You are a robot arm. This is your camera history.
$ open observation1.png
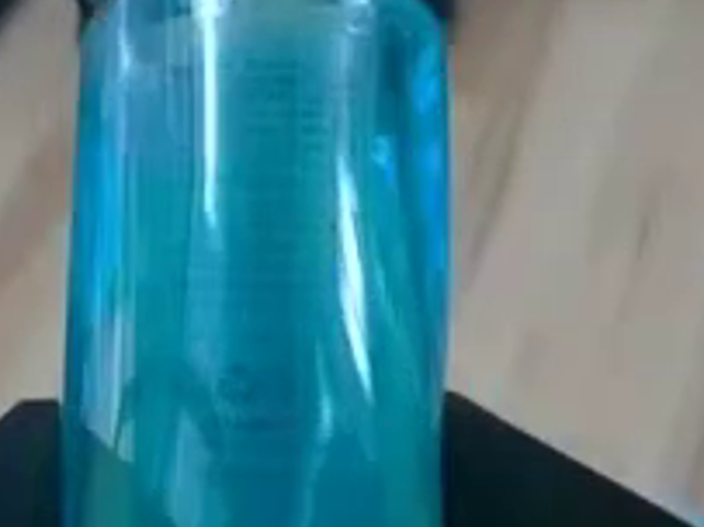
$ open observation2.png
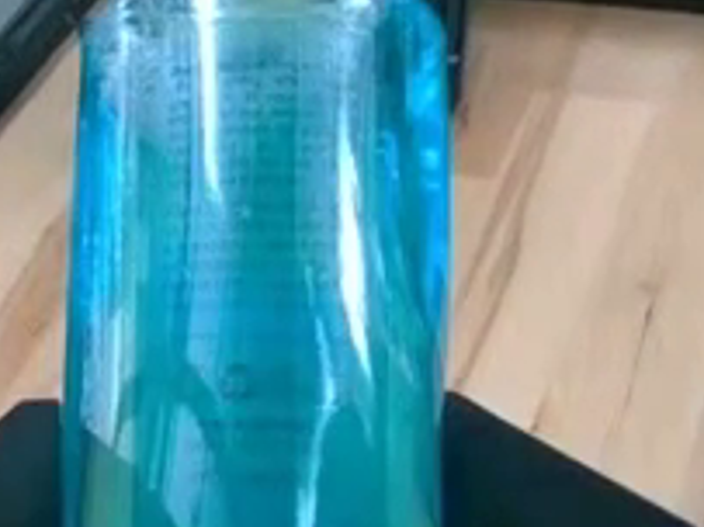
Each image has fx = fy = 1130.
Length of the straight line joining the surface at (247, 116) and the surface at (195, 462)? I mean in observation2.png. 1.2 inches
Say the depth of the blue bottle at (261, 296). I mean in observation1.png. 3.7 inches
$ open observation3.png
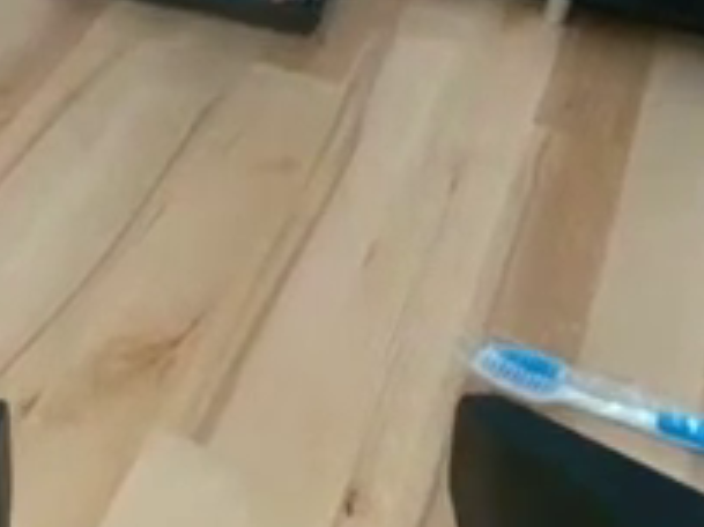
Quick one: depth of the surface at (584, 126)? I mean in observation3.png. 21.1 inches
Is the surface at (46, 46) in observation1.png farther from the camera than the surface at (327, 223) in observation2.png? Yep
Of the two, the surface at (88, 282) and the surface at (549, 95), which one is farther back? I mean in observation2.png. The surface at (549, 95)
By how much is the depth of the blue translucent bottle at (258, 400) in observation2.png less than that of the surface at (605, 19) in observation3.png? 19.8 inches
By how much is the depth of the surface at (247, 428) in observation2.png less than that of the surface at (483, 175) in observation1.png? 11.9 inches
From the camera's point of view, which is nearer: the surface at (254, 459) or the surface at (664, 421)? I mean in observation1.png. The surface at (254, 459)
